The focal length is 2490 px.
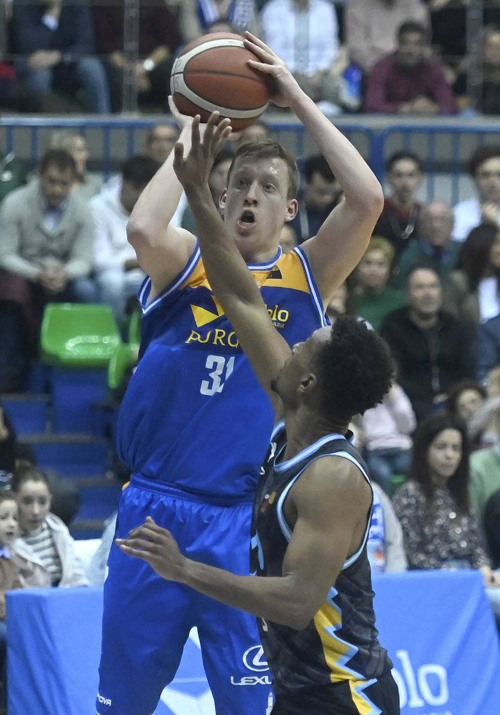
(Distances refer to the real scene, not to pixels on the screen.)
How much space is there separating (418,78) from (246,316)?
15008mm

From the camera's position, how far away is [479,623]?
11.5 meters

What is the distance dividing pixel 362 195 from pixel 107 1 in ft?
49.2

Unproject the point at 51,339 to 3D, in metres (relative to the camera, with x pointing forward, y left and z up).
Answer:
(16.53, 1.32, 0.12)

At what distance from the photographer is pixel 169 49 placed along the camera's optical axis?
866 inches

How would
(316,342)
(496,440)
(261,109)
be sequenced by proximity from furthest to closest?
(496,440), (261,109), (316,342)

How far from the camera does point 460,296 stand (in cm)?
1680

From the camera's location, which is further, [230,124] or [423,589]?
[423,589]

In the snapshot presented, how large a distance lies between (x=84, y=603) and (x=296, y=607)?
500 cm

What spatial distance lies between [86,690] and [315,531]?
15.5ft

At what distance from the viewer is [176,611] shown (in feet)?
25.1

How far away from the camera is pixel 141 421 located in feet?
25.7

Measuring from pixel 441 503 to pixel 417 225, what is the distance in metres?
4.64

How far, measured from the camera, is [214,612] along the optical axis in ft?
25.1

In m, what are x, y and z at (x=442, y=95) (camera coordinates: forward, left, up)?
(21.80, -1.69, 2.30)

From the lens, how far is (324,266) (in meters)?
7.95

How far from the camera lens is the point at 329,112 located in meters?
21.2

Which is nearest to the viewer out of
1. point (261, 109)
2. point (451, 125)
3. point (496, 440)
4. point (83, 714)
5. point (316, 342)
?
point (316, 342)

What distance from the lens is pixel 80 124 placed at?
63.0 feet

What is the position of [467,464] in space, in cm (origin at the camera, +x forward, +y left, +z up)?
(1375, -120, -59)

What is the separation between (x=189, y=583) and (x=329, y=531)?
0.35 m

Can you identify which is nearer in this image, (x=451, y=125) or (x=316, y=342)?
(x=316, y=342)
